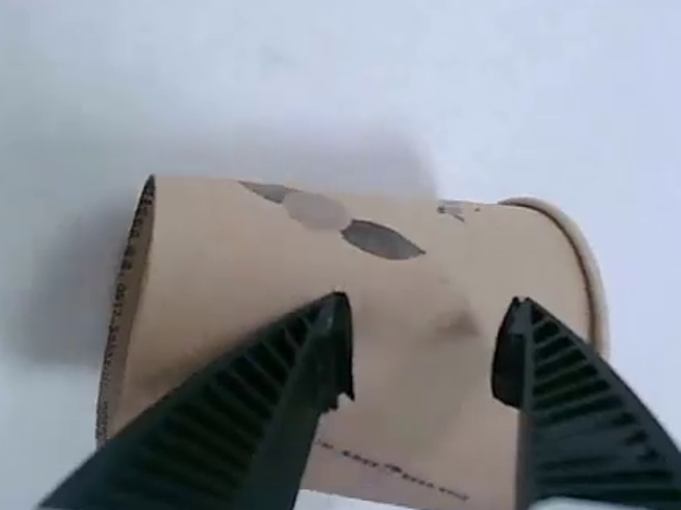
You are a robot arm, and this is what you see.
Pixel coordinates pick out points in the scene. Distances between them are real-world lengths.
Q: So how far is point (84, 40) from point (146, 461)?
A: about 4.4 in
Q: Which is closer: point (45, 86), point (277, 406)?
A: point (277, 406)
Q: Depth of point (346, 32) from the viewer?
A: about 7.4 in
Q: From where this photo was taken, how far away is point (84, 40)?
A: about 6.6 in
Q: Out of point (146, 461) and point (392, 313), which one is the farther away?
A: point (392, 313)
Q: How far back from the lens is point (128, 483)?
A: about 3.6 in
